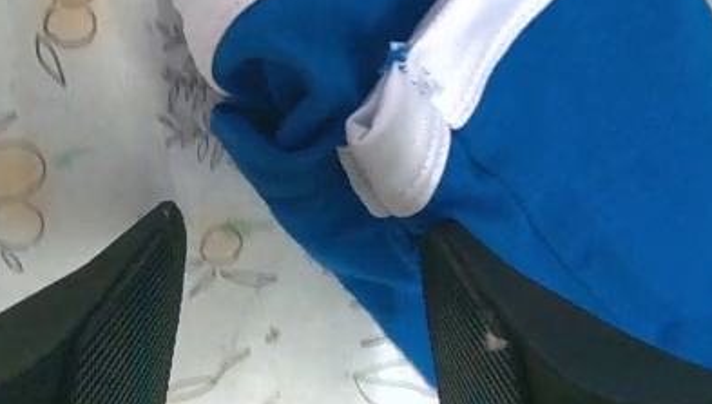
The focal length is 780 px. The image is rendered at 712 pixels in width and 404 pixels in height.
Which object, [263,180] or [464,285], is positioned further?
[263,180]

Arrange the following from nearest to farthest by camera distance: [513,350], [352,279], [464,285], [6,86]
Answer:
[513,350] → [464,285] → [6,86] → [352,279]

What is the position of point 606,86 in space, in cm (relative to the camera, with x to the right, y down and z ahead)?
(5.4, -2.5, 17.0)

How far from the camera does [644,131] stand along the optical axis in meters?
0.18

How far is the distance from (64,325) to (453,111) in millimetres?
80

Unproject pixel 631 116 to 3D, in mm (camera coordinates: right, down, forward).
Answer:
(61, -19, 175)

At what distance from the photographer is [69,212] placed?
14.4cm

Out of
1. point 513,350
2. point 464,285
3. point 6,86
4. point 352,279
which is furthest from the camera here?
point 352,279

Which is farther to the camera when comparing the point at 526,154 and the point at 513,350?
the point at 526,154

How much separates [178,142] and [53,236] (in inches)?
1.14

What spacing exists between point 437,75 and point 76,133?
0.07 meters

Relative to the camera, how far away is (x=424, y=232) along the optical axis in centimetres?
14.7

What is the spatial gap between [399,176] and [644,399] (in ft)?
0.25

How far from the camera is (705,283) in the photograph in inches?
7.65

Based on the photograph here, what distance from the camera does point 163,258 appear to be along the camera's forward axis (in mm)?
127

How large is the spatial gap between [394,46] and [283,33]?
2.0 cm

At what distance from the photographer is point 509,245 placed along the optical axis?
161mm

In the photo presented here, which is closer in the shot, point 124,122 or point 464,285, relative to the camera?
point 464,285

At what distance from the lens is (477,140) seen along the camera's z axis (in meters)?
0.16

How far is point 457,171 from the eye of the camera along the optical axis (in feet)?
0.49

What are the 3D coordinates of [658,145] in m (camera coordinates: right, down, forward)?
(0.068, -0.013, 0.180)

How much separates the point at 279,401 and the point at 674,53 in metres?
0.12

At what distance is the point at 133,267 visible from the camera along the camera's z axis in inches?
4.36
